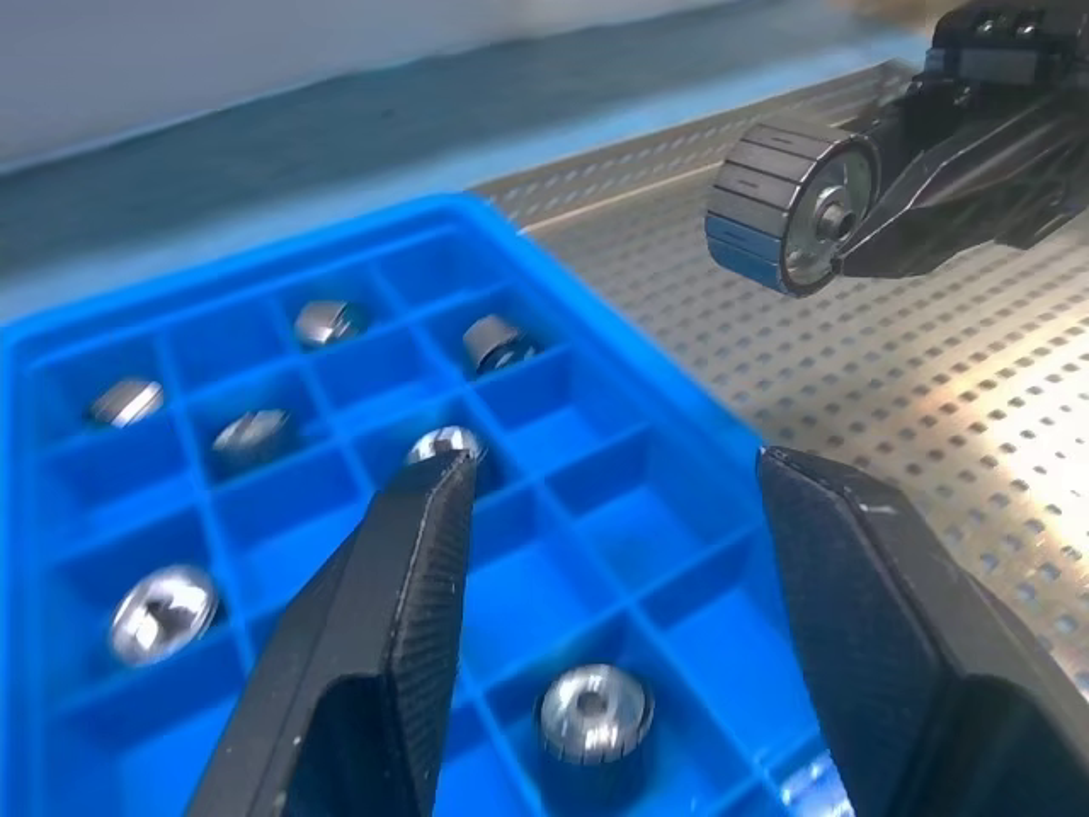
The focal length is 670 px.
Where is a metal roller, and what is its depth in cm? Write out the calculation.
Pixel: (795, 186)
Opposite edges: (754, 280), (823, 126)
Apparent span = sqrt((823 - 754)^2 + (280 - 126)^2) = 169 px
True span: about 3.4 cm
Distance = focal length * true span / apparent span = 670 * 3.4 / 169 = 13.5 cm
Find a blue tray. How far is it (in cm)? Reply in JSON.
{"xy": [621, 548], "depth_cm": 24.3}
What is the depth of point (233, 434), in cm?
26.7
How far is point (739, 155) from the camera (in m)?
0.145
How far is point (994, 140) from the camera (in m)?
0.141
